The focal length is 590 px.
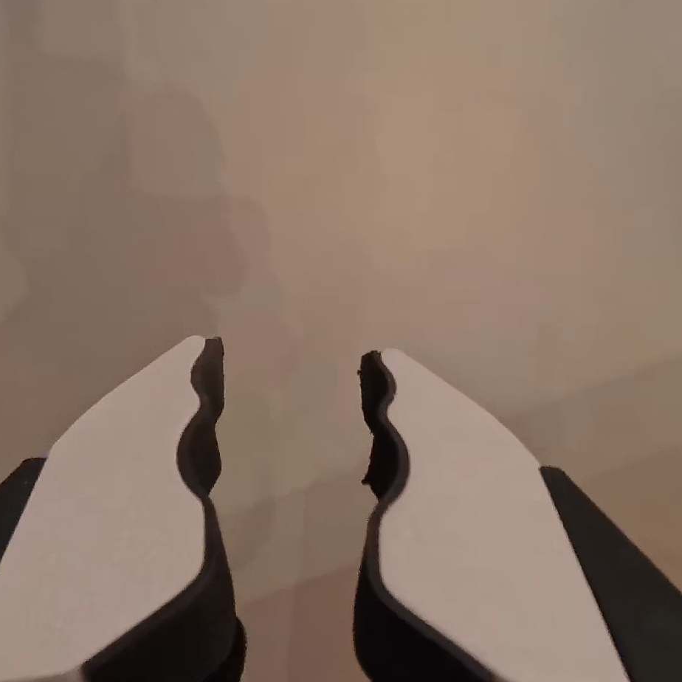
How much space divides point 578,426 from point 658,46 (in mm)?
185

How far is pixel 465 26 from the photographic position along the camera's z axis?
299 millimetres

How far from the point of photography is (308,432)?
9.68 inches

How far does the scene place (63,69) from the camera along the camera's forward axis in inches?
10.67

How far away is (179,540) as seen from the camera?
7.4 cm

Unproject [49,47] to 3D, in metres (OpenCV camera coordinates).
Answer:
(-0.133, -0.130, 0.273)

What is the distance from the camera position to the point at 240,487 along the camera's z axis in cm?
23.7

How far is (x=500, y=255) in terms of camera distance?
27.4 cm

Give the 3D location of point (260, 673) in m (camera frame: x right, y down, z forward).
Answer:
(-0.032, 0.133, 0.220)

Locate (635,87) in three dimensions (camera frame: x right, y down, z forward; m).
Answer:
(0.133, -0.113, 0.301)

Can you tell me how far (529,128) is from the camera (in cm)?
29.1

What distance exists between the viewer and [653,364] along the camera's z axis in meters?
0.27

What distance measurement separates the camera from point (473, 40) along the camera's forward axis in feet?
0.98
